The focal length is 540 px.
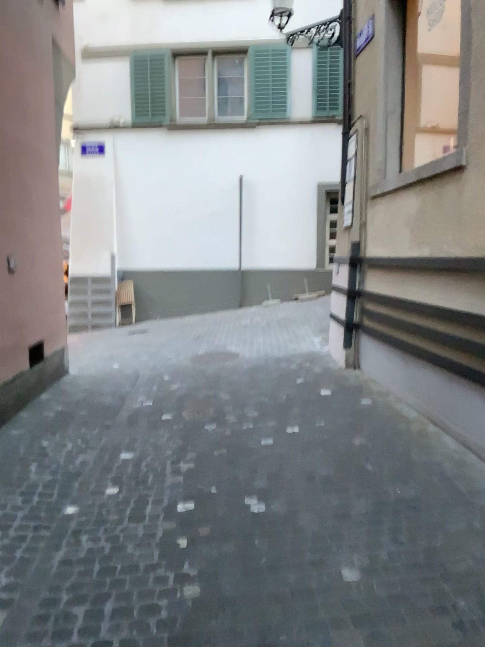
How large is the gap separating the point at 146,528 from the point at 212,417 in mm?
1963

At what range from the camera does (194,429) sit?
4.59 metres

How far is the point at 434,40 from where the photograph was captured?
389cm

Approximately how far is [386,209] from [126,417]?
10.0ft

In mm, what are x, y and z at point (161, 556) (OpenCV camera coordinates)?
(-395, 1185, 2674)

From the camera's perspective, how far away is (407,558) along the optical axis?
8.32ft

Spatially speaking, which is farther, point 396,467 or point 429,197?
point 429,197

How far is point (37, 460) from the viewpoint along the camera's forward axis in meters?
3.96

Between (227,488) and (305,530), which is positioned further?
(227,488)

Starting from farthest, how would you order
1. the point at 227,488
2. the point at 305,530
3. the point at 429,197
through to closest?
the point at 429,197 > the point at 227,488 > the point at 305,530

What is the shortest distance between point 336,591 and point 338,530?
1.65ft

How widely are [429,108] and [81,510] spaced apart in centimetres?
368

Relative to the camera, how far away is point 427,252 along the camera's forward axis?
416 cm

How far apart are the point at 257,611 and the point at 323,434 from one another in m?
2.15

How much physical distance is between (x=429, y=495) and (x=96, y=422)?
2.92 meters

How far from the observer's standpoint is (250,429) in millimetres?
4512

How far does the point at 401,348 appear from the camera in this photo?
15.5 ft

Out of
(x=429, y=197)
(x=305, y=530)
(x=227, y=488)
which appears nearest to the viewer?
(x=305, y=530)

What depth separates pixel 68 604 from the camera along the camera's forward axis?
2.34 m

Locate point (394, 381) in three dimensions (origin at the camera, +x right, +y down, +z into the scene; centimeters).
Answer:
(140, 60, 495)

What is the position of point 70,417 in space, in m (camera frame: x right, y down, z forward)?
(-1.57, 0.92, 4.97)

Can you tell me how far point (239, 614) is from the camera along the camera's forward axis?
87.1 inches
